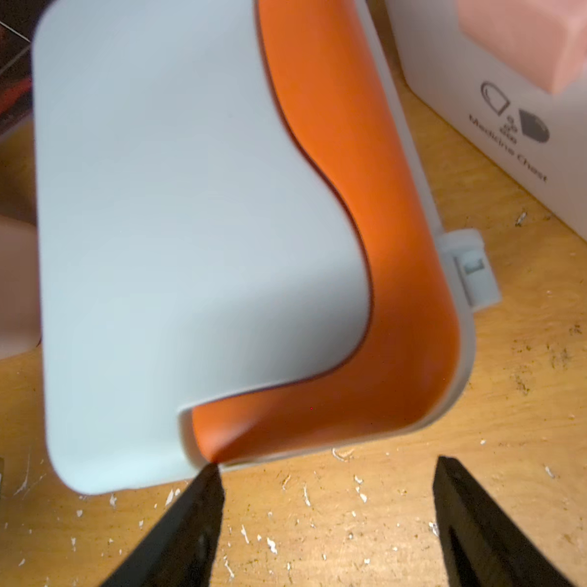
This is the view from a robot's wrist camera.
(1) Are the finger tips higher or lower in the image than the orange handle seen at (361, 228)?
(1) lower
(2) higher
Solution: (1)
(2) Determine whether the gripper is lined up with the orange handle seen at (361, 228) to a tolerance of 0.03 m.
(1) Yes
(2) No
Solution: (2)
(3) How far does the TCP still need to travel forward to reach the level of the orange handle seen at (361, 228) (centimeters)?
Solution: 2.1 cm
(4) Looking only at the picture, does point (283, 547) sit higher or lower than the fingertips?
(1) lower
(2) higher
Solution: (1)
